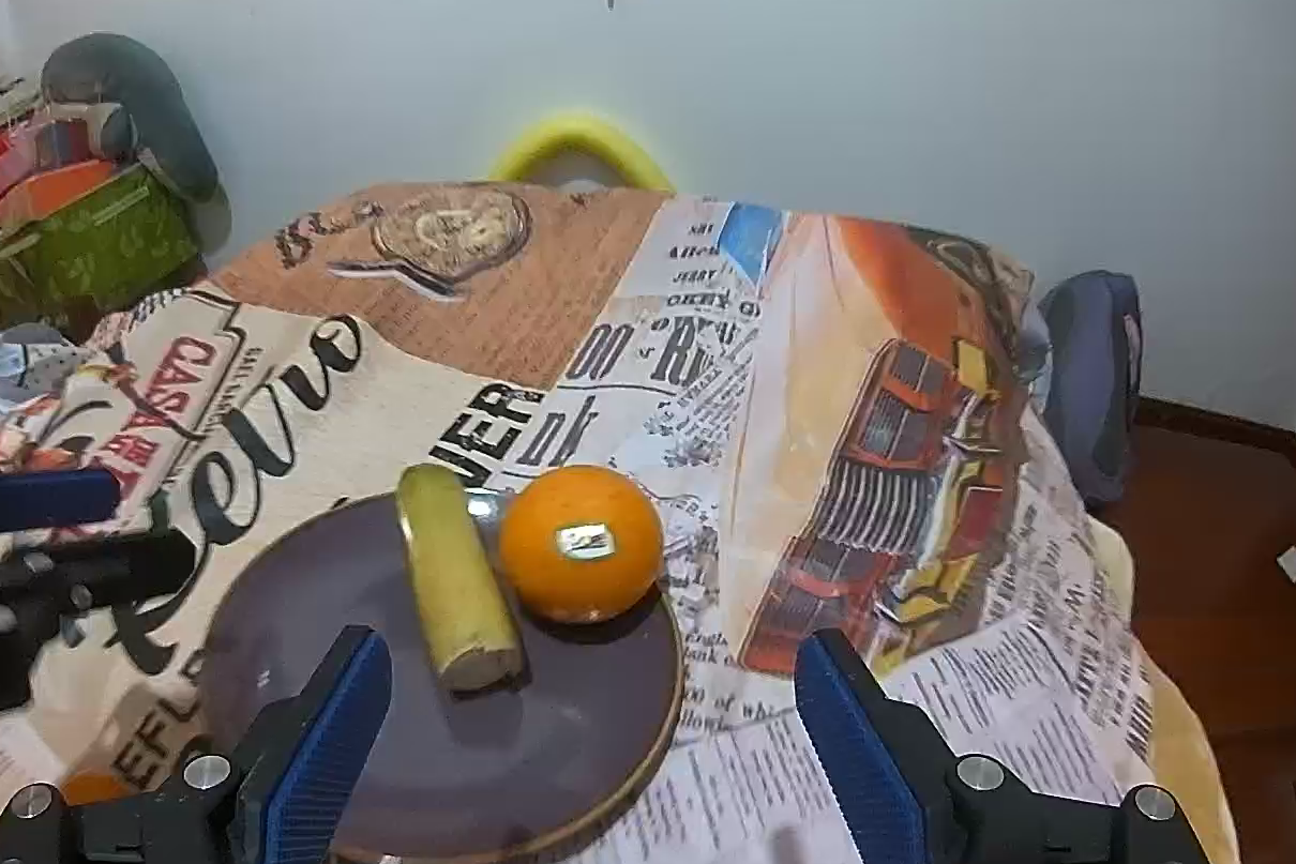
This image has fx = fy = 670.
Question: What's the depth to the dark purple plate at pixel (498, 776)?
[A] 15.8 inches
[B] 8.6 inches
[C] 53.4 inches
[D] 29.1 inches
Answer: B

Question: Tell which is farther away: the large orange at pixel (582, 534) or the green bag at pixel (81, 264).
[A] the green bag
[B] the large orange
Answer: A

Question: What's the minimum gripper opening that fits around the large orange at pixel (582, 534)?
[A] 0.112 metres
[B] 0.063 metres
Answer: B

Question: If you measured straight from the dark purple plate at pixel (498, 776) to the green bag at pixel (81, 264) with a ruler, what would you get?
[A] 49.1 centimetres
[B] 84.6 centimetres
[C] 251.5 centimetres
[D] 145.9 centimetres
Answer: D

